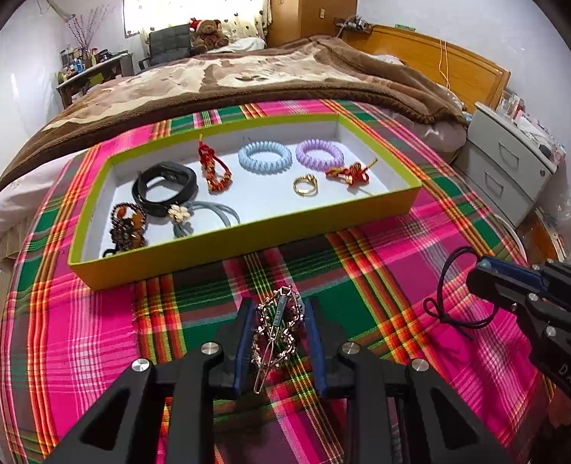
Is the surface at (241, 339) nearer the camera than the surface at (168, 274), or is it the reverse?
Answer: the surface at (241, 339)
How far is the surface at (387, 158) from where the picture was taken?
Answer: about 20.3 centimetres
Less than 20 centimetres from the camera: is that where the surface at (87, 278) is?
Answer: yep
